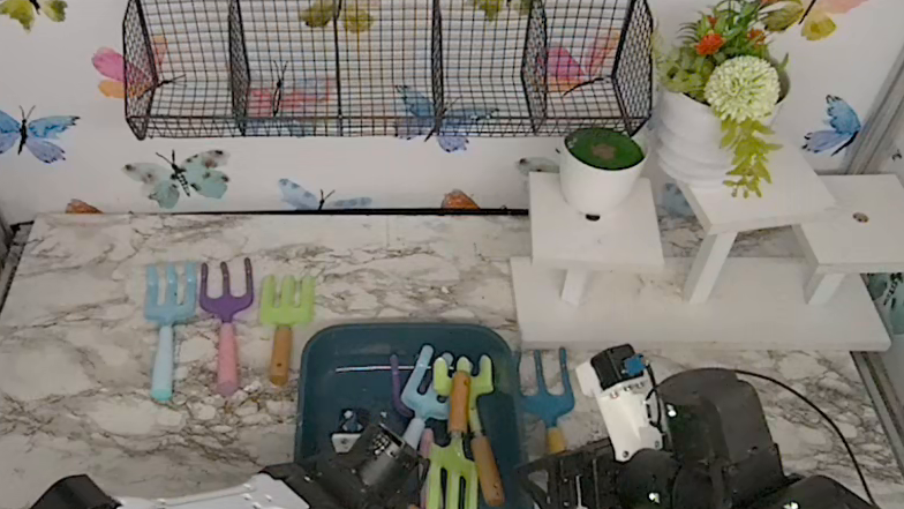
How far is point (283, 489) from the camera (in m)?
0.669
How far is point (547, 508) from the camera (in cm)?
73.1
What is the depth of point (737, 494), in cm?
61.8
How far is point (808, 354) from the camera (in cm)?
110.4
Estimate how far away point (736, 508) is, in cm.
61.9
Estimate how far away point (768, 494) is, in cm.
60.8
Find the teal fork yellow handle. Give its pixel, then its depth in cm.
(545, 402), 105.9 cm
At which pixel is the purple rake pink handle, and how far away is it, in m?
(226, 339), 1.102 m
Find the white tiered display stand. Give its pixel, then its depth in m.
(762, 293), 1.132 m
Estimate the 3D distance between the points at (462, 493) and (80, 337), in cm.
53.1
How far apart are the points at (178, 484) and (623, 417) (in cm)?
51.4
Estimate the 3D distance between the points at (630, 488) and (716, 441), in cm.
10.6
